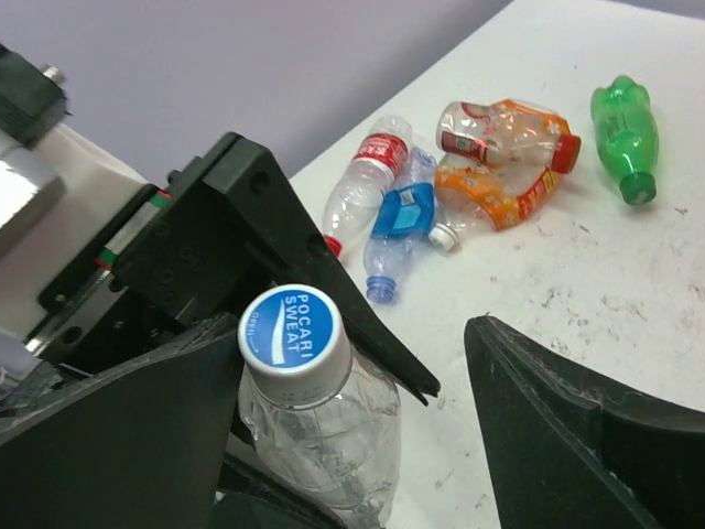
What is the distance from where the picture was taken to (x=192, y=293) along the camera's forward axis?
0.558 feet

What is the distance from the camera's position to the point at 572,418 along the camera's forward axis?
76 mm

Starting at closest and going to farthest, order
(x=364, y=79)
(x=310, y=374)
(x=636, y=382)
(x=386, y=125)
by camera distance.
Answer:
(x=310, y=374) → (x=636, y=382) → (x=386, y=125) → (x=364, y=79)

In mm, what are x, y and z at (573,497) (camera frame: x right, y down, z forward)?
(35, 37, 75)

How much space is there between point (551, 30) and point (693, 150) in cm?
31.7

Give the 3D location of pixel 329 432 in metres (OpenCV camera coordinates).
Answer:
(-0.007, 0.051, 0.146)

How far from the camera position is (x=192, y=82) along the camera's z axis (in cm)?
62.5

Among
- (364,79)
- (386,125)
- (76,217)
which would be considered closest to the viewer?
(76,217)

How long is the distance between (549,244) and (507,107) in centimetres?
16.5

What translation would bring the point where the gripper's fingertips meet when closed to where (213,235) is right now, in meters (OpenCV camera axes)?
(-0.049, -0.028, 0.017)

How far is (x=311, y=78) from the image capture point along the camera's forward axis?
2.356 feet

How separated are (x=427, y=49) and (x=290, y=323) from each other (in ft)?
2.62

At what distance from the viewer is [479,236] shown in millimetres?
545

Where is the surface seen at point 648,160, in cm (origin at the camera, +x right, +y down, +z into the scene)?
(29.6, -10.4, 46.8)

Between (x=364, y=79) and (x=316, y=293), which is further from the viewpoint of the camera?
(x=364, y=79)

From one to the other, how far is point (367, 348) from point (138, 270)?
3.38 inches

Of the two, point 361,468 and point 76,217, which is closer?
point 76,217

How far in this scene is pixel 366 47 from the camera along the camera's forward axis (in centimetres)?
74.0

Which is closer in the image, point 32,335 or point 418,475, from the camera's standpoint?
point 32,335

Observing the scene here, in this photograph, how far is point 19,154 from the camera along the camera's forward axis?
0.346ft

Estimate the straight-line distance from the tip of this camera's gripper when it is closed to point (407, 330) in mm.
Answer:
371

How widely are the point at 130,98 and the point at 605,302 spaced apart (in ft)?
1.93

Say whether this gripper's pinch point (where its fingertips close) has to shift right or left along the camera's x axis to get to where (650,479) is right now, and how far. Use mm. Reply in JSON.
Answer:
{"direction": "right", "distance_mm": 35}

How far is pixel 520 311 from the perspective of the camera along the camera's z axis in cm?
47.4

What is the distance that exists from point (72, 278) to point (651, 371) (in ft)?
1.42

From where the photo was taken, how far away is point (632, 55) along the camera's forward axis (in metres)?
0.62

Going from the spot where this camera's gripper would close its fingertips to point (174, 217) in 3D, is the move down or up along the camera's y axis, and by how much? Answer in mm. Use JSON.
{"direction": "up", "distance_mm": 33}
